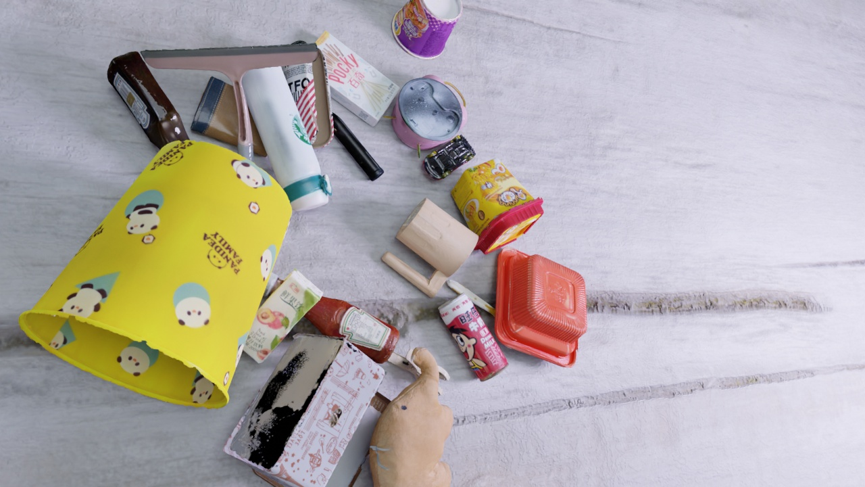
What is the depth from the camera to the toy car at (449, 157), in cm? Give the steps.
Opposite edges: (426, 173), (469, 143)
Real size across the view ~ 9.0 cm
Apparent size = sqrt((469 - 426)**2 + (173 - 143)**2) = 52 px
Focal length ~ 620 px
Depth = focal length * real size / apparent size = 620 * 9.0 / 52 = 107.3 cm
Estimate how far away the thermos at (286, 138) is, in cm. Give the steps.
Opposite edges: (255, 69), (314, 209)
Real size across the view ~ 21.9 cm
Apparent size = sqrt((314 - 255)**2 + (209 - 69)**2) = 152 px
Depth = focal length * real size / apparent size = 620 * 21.9 / 152 = 89.3 cm
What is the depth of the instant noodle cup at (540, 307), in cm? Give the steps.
Opposite edges: (541, 255), (542, 359)
Real size across the view ~ 17.1 cm
Apparent size = sqrt((542 - 541)**2 + (359 - 255)**2) = 104 px
Depth = focal length * real size / apparent size = 620 * 17.1 / 104 = 101.9 cm
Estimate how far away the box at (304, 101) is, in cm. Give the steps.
Opposite edges: (296, 41), (329, 142)
Real size across the view ~ 16.5 cm
Apparent size = sqrt((329 - 296)**2 + (142 - 41)**2) = 106 px
Depth = focal length * real size / apparent size = 620 * 16.5 / 106 = 96.5 cm
